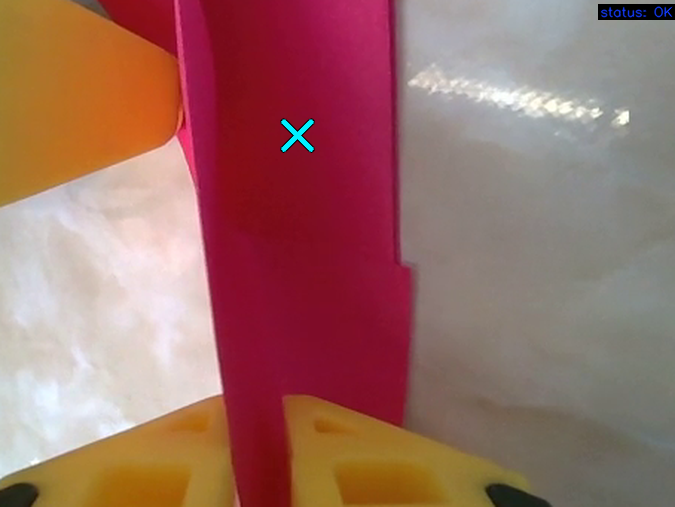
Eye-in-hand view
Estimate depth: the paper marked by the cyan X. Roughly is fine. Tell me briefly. I'd estimate 4 inches.
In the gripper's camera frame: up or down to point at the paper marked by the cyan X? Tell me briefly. Up, in the image.
